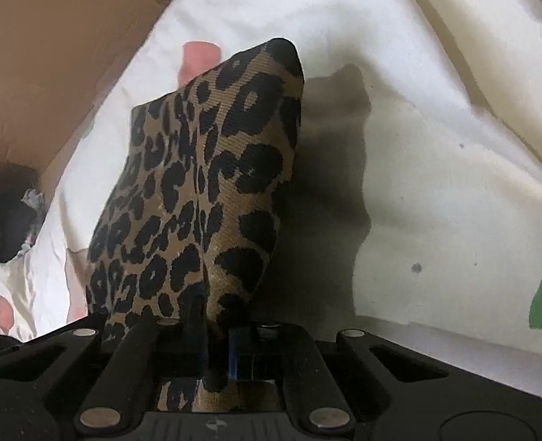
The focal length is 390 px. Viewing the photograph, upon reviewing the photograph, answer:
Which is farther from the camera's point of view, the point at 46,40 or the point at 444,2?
the point at 46,40

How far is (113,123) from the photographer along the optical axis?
345 mm

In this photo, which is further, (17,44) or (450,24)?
(17,44)

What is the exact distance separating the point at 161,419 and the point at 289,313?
0.11m

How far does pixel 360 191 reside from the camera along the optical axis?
0.15m

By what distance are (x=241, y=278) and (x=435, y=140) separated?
0.08 meters

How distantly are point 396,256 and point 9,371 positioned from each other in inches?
4.78

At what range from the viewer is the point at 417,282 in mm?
126

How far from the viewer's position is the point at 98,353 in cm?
8.0

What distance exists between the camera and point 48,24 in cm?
29.1

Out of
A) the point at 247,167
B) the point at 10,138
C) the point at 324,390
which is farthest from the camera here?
the point at 10,138

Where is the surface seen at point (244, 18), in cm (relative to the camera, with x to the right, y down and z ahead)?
(-1.3, -11.8, 20.7)

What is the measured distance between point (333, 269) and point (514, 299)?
0.238 feet

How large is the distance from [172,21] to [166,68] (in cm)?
4.0

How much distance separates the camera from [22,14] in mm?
268

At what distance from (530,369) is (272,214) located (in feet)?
0.31

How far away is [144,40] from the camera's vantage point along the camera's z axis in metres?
0.35

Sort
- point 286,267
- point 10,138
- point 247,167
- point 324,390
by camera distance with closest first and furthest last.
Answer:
point 324,390 → point 247,167 → point 286,267 → point 10,138

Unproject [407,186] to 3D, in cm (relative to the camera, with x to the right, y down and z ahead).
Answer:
(4.8, -1.2, 13.2)

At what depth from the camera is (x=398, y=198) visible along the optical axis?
0.13m

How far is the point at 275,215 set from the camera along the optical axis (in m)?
0.11

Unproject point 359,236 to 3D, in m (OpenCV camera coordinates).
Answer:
(0.033, 0.006, 0.146)

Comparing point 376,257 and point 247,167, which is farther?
point 376,257
